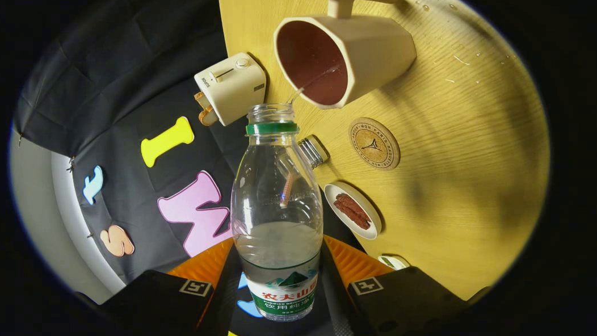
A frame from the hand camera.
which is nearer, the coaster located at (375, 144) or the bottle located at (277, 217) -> The bottle
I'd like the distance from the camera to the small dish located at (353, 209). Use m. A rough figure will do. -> 0.46 m
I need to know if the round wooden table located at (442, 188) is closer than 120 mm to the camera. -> No
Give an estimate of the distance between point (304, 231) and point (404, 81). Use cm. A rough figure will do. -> 19 cm
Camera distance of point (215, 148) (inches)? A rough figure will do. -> 26 in
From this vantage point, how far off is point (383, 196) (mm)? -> 346 mm
